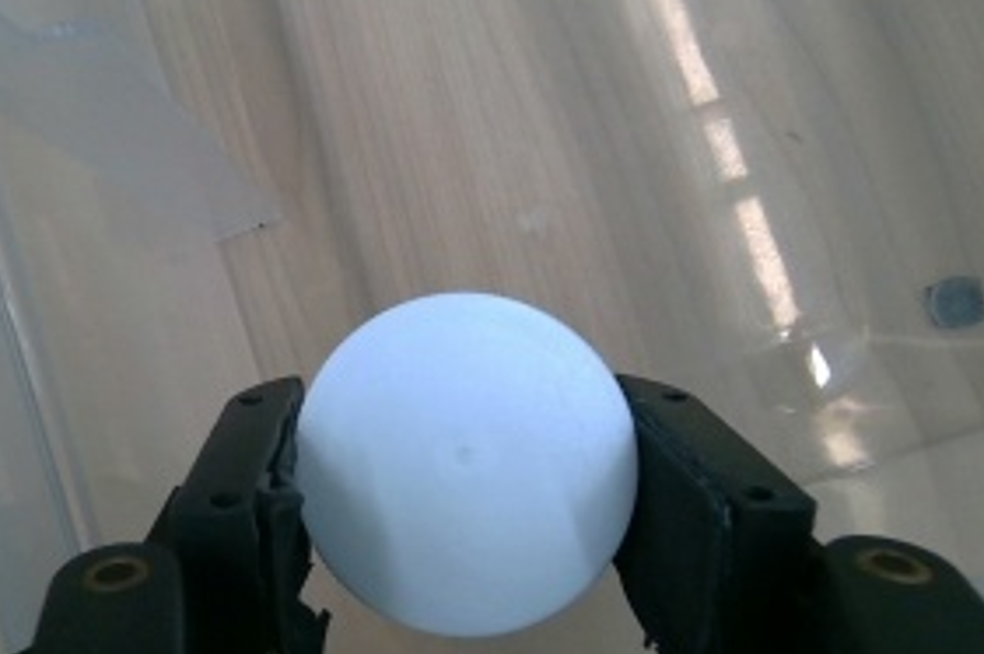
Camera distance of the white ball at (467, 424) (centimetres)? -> 7.8
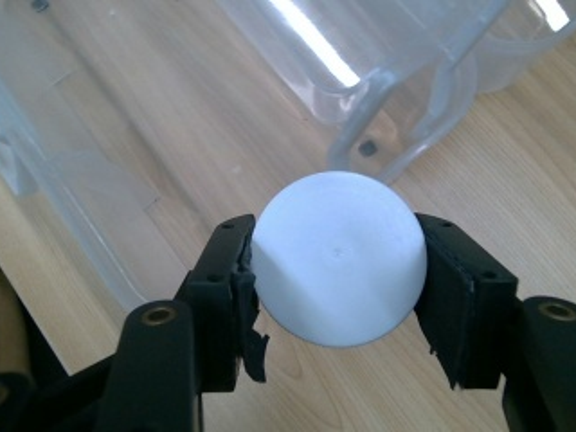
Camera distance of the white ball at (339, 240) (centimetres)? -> 8.1
